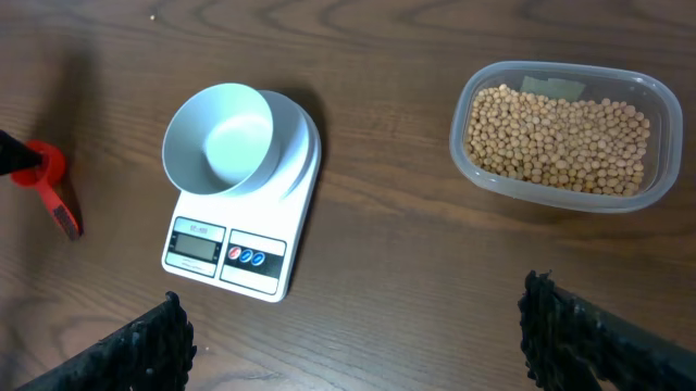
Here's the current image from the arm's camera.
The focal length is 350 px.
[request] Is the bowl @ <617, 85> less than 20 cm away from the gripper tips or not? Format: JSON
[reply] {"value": false}
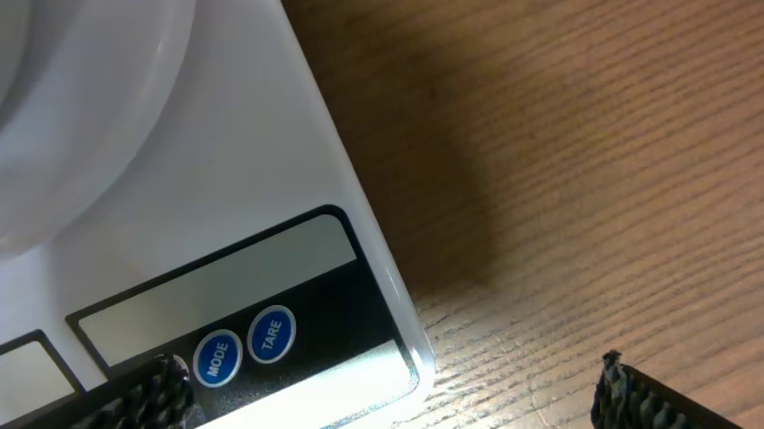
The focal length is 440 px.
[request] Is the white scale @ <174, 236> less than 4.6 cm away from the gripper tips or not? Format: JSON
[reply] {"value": false}
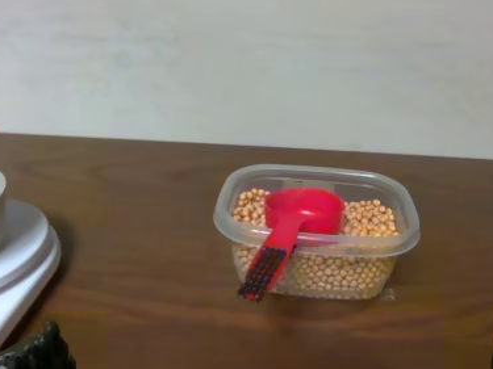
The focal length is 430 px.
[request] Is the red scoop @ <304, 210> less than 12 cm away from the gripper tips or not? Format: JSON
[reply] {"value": false}
